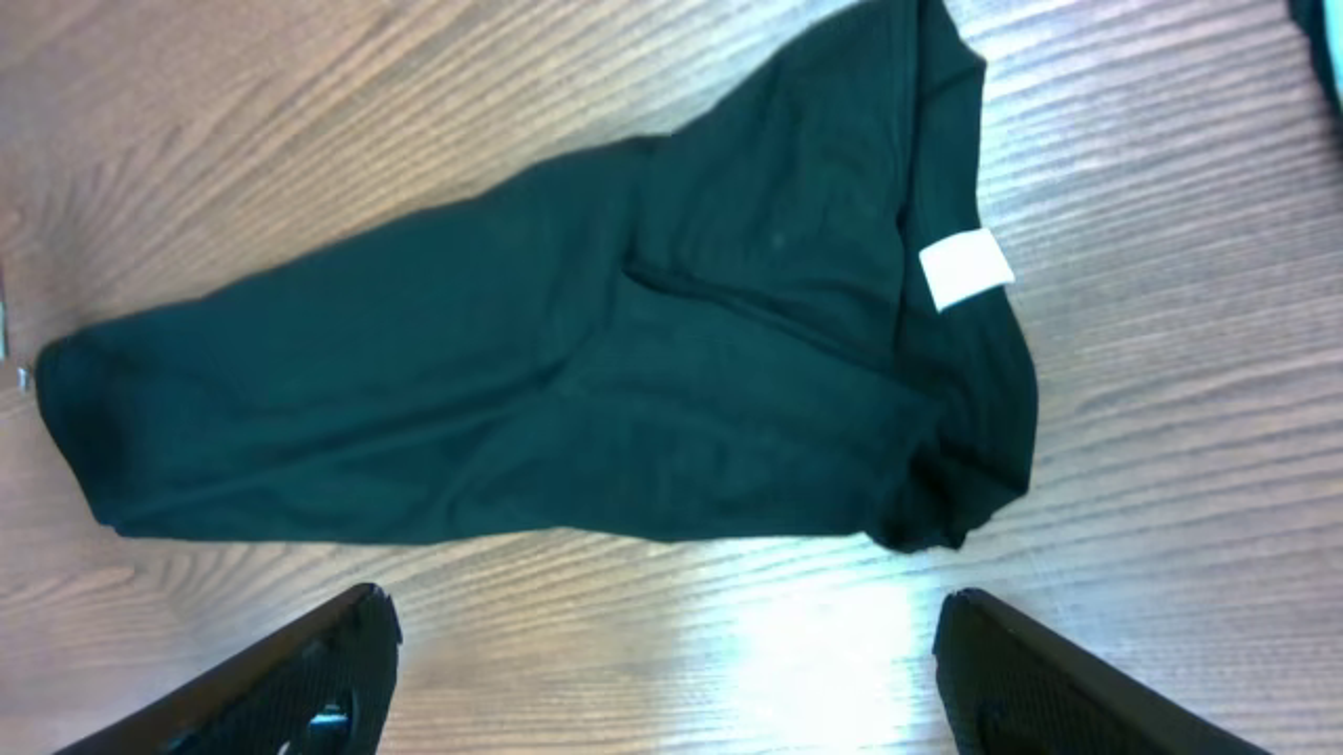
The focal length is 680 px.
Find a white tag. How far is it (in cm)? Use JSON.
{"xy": [962, 261], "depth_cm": 29.8}
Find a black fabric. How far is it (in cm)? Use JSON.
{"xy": [632, 349], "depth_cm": 33.3}
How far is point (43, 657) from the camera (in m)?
0.595
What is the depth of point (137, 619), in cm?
54.4
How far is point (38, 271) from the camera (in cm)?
50.8
